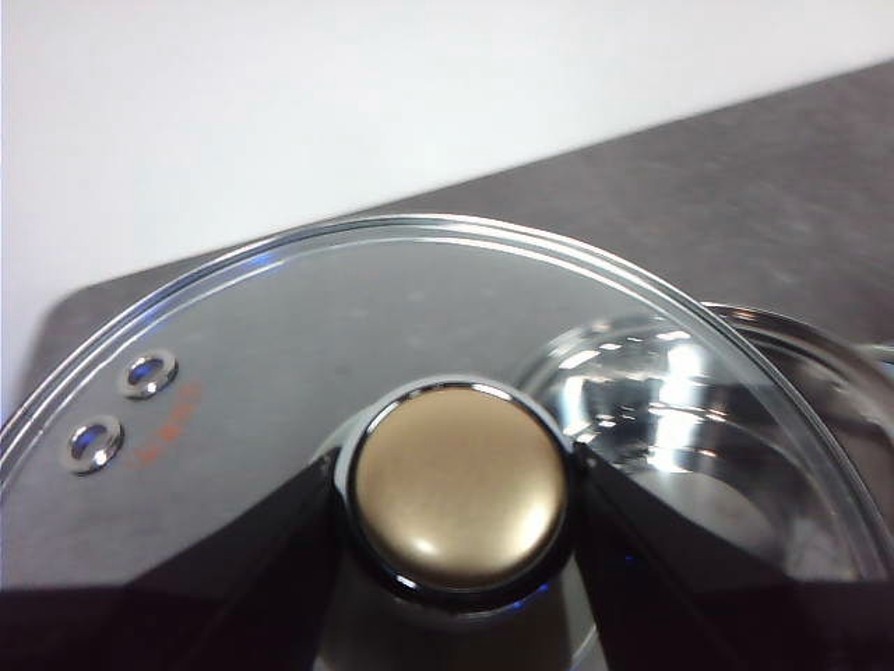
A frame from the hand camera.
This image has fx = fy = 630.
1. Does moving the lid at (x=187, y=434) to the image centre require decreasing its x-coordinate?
no
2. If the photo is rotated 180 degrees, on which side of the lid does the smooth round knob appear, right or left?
left
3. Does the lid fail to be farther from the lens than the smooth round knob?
no
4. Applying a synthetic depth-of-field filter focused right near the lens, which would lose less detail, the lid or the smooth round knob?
the smooth round knob
